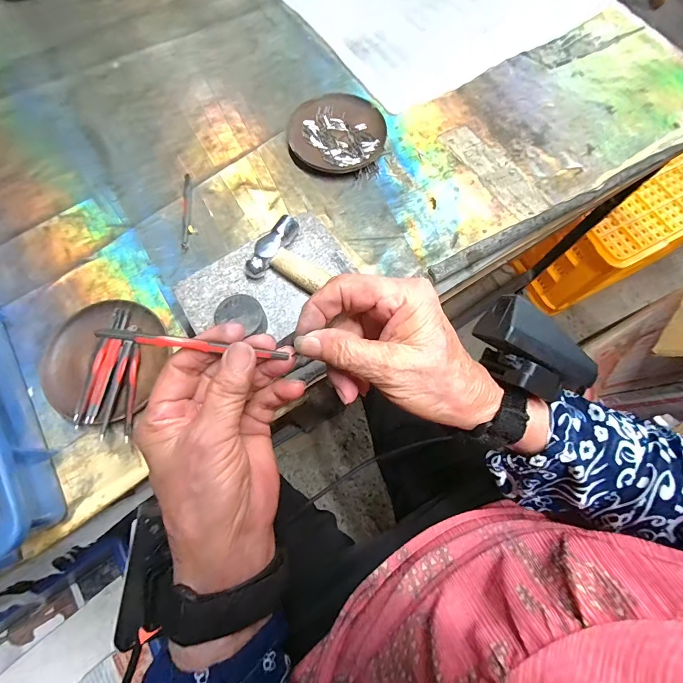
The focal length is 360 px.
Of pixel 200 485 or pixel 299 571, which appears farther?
pixel 299 571

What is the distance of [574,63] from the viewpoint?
1.623 ft

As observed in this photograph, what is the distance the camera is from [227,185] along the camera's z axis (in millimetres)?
410

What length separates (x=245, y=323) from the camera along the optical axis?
278 mm

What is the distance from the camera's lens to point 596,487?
228 millimetres

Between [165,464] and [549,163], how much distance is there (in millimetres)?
513

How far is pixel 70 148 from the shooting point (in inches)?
16.85

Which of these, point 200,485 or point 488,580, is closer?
point 200,485

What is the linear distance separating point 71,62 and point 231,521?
63.6cm

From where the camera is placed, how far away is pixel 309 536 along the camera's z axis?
0.39 meters

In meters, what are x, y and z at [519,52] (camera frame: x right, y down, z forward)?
(0.249, -0.407, 0.503)

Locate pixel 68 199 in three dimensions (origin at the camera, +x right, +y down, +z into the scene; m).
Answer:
(-0.303, -0.157, 0.397)

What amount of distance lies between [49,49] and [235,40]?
10.00 inches

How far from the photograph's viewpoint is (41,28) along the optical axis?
49.7 cm

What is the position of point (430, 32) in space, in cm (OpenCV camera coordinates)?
(12.4, -42.8, 49.7)

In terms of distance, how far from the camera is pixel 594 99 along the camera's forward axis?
0.48m

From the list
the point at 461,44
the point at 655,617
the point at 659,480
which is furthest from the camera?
the point at 461,44

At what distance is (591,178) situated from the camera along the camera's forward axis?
0.43 meters

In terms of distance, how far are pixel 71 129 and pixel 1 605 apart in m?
0.51

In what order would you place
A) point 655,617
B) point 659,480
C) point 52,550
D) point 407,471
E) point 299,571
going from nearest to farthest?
point 655,617
point 659,480
point 52,550
point 299,571
point 407,471

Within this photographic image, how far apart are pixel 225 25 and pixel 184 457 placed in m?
0.60

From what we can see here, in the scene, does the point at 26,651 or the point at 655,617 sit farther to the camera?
the point at 26,651

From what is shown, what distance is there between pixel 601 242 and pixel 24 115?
3.268 ft
